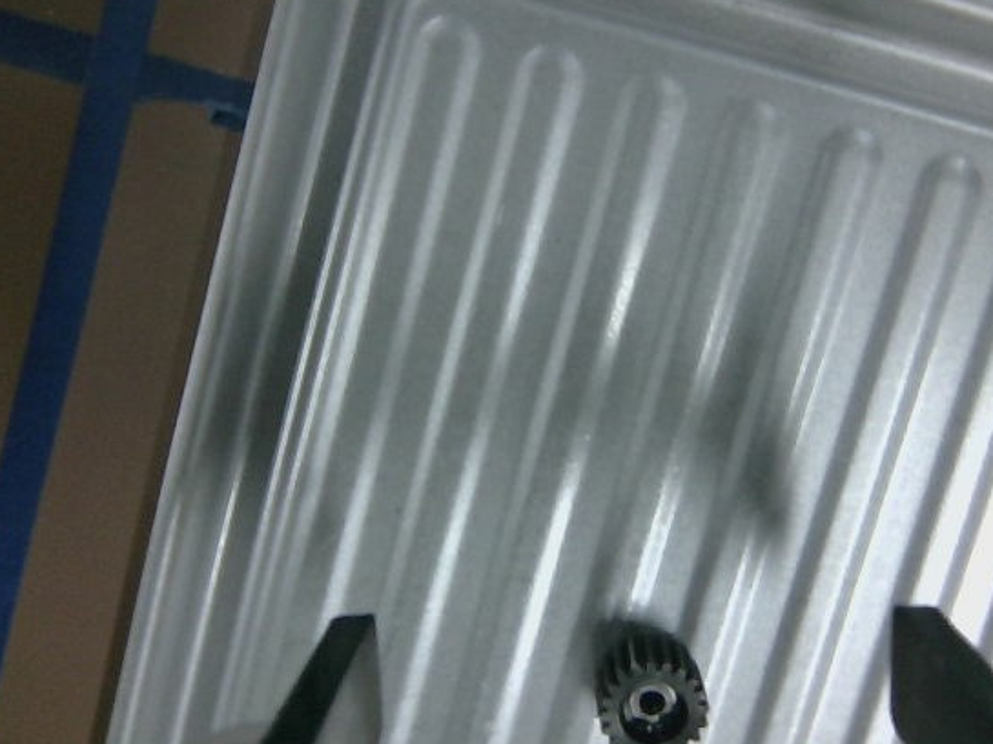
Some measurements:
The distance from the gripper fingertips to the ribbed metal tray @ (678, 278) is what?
Right now, the ribbed metal tray @ (678, 278) is 2.7in from the gripper tips.
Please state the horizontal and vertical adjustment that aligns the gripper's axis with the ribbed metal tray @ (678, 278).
The sideways and vertical offset from the gripper's axis to the ribbed metal tray @ (678, 278) is 0.4in right and 2.6in up.
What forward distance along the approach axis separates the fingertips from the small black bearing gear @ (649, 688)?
Along the tool axis, the small black bearing gear @ (649, 688) sits beyond the tool tip by 0.2in.
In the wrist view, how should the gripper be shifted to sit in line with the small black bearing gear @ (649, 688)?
Lining the jaws up with the small black bearing gear @ (649, 688) requires a translation of 0.2in right and 0.6in down.
